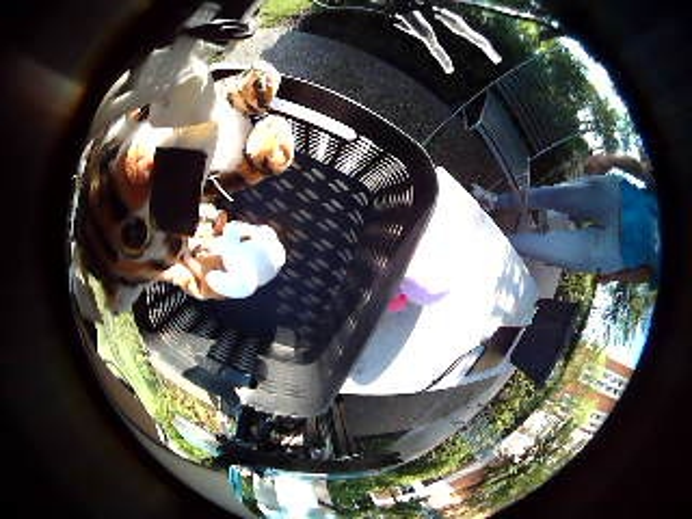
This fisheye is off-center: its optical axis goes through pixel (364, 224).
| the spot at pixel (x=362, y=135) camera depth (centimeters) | 14.4 |
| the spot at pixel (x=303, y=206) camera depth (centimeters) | 24.2 |
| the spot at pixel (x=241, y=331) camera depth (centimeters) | 23.0 |
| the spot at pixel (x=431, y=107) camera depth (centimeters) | 84.3 |
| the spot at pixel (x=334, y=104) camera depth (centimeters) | 11.6 |
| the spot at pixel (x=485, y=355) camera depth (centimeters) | 45.4 |
